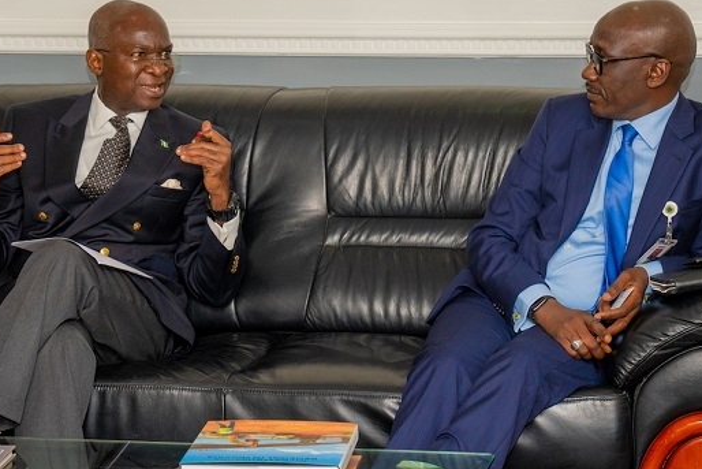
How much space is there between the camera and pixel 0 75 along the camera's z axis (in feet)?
13.2

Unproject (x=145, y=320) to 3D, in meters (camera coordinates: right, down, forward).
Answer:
(-0.46, 0.19, 3.16)

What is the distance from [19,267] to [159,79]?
571mm

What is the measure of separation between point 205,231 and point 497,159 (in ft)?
2.41

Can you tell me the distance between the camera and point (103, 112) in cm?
339

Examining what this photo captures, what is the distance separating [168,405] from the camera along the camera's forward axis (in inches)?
117

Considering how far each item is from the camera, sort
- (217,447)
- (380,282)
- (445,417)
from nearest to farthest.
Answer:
(217,447) → (445,417) → (380,282)

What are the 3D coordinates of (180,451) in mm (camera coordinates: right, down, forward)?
(-296, 378, 2465)

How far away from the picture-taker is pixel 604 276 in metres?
3.11

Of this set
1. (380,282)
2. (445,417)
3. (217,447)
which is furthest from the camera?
(380,282)

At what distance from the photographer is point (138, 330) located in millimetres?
3143

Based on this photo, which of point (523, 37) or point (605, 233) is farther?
point (523, 37)

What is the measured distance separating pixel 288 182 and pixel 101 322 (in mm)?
706

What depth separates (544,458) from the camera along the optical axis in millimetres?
2836

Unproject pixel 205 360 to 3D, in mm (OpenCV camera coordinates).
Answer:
(-323, 279, 3140)

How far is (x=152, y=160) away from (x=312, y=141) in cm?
45

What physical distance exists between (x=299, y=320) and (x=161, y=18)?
0.85m

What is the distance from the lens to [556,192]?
3.17 m

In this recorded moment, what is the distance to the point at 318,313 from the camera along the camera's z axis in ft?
11.3

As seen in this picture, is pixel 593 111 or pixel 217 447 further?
pixel 593 111

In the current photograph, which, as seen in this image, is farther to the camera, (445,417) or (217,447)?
(445,417)

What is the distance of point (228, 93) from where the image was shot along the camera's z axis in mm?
3649

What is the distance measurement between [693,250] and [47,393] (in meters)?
1.41
